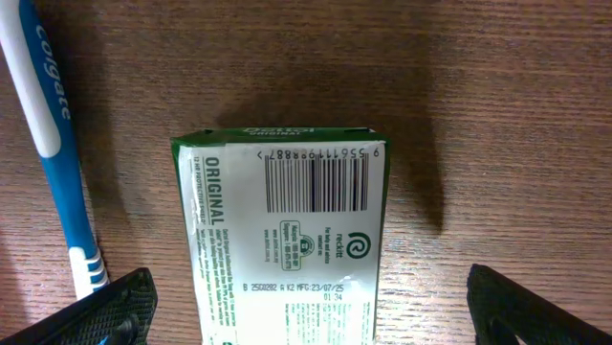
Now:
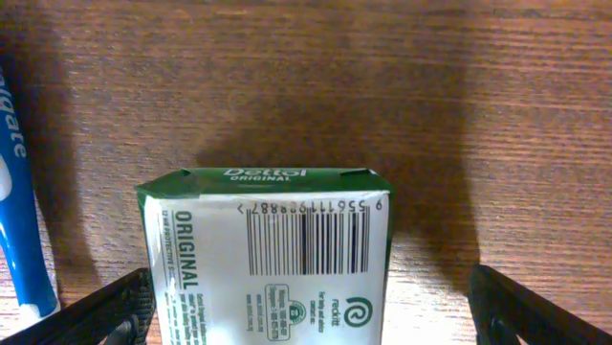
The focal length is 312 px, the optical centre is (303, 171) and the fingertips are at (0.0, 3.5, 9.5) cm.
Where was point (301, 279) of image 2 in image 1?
[310, 216]
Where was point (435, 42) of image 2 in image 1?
[429, 14]
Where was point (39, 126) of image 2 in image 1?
[80, 92]
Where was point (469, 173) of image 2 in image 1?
[459, 134]
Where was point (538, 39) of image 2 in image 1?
[523, 10]
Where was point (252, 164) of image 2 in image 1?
[266, 125]
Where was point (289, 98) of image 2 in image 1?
[298, 65]
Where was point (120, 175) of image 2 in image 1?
[149, 137]
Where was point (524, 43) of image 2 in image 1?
[510, 14]
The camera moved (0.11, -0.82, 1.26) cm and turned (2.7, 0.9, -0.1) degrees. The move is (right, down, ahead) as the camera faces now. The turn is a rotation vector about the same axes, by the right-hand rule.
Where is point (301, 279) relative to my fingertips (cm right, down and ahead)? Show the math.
In image 1: (310, 216)
Lens distortion: small
Corrected for the turn = (310, 216) rotated by (-2.7, -0.9, 0.1) degrees = (305, 231)
Shift in y = 231 - 279 = -48 px
Pixels from centre = 231 - 171 = 60 px
Depth = (focal length · move down - pixels from centre · move ahead) / shift = (312 · (-0.82) - 60 · 1.26) / (-48) = (-255.84 - 75.6) / (-48) = -331.44 / (-48) = 6.9 cm
Right of the camera = (x - centre x) · depth / focal length = (301 - 303) · 6.9 / 312 = 0.0 cm
Down from the camera = (y - centre y) · depth / focal length = (279 - 171) · 6.9 / 312 = 2.4 cm
Offset = (right, down, depth) - fingertips = (0.0, 2.4, 6.9) - (0.0, 3.5, 9.5) = (0.0, -1.1, -2.6) cm
Between the fingers? no
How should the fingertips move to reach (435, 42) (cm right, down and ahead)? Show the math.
In image 1: (429, 14)
Lens distortion: small
Corrected for the turn = (429, 14) rotated by (-2.7, -0.9, 0.1) degrees = (421, 33)
Shift in x = 421 - 435 = -14 px
Pixels from centre = 421 - 303 = 118 px
Depth = (focal length · move right - pixels from centre · move ahead) / shift = (312 · 0.11 - 118 · 1.26) / (-14) = (34.32 - 148.68) / (-14) = -114.36 / (-14) = 8.2 cm
Right of the camera = (x - centre x) · depth / focal length = (435 - 303) · 8.2 / 312 = 3.5 cm
Down from the camera = (y - centre y) · depth / focal length = (42 - 171) · 8.2 / 312 = -3.4 cm
Offset = (right, down, depth) - fingertips = (3.5, -3.4, 8.2) - (0.0, 3.5, 9.5) = (3.5, -6.9, -1.3) cm
Between the fingers? no
